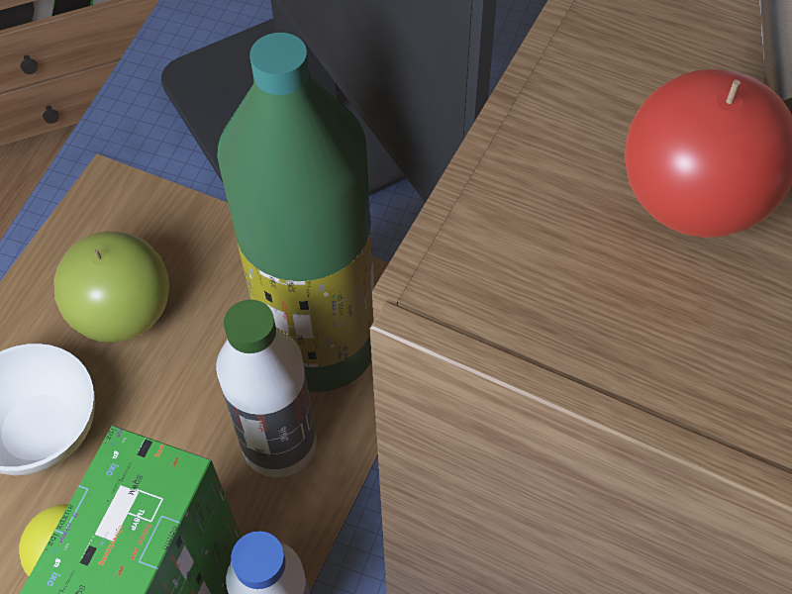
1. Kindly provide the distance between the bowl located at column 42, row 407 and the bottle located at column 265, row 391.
22.8 cm
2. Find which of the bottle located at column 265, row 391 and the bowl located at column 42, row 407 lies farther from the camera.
the bowl
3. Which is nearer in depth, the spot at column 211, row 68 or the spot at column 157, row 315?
the spot at column 157, row 315
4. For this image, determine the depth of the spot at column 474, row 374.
41.4 cm
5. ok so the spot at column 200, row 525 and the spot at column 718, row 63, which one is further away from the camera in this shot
the spot at column 200, row 525
